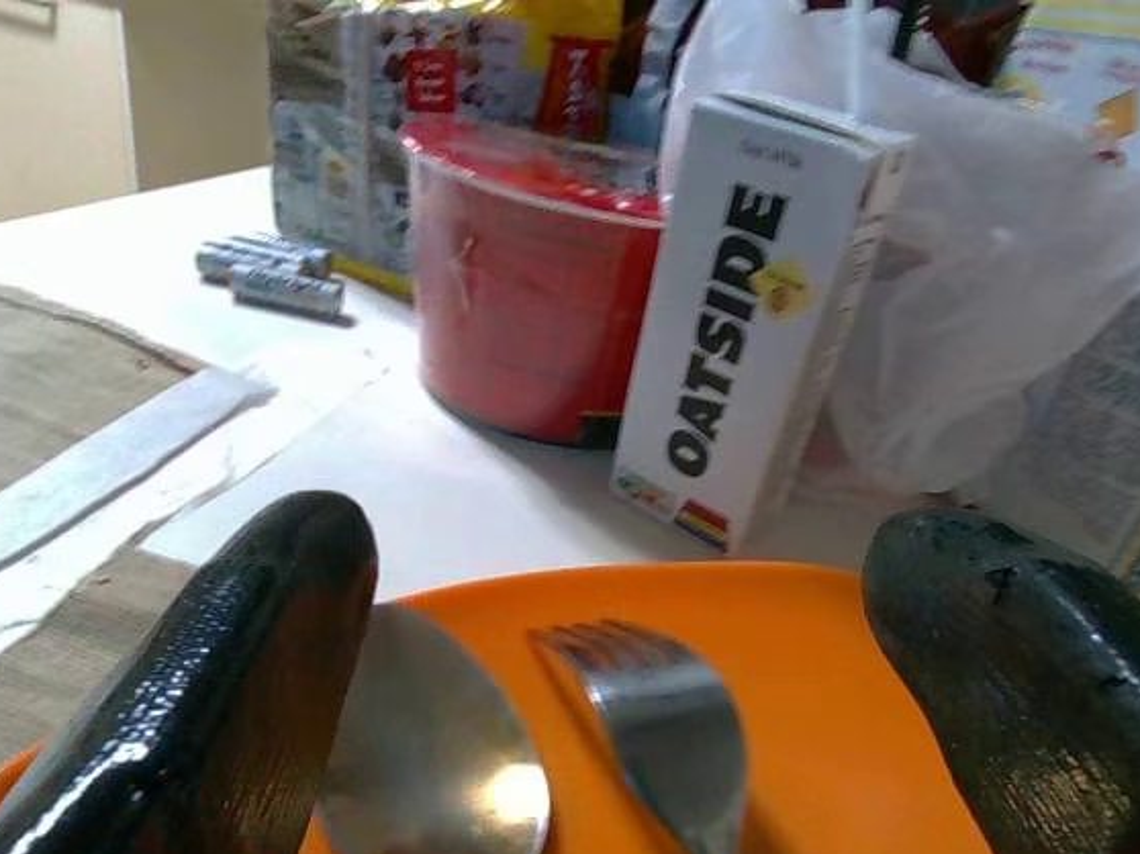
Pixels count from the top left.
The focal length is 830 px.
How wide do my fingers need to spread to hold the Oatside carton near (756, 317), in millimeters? ~49 mm.
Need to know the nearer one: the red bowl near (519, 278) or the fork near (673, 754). The fork.
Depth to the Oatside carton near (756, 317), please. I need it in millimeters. ~198 mm.
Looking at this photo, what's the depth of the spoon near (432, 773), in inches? ~5.5 in.
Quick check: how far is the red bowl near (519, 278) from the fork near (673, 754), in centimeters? ~15.0 cm.
